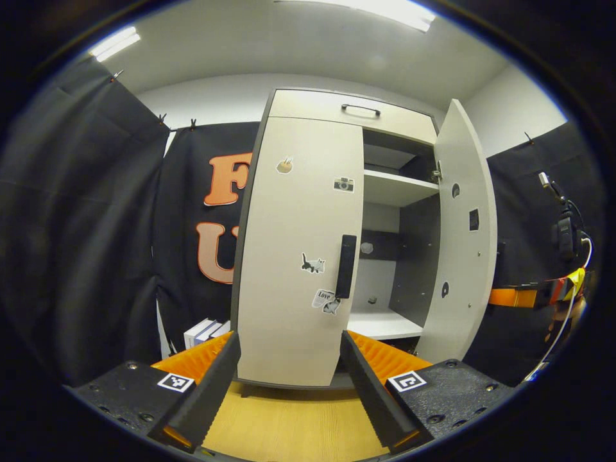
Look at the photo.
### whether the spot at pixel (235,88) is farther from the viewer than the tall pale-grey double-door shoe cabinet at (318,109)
Yes

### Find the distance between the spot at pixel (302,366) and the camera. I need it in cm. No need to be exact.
Roughly 43 cm

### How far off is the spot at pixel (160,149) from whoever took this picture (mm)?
Roughly 869 mm

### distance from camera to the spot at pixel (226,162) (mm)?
Roughly 981 mm

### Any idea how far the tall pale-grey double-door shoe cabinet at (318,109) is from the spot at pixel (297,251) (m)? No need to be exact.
Roughly 0.47 m

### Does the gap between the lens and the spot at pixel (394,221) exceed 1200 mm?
No

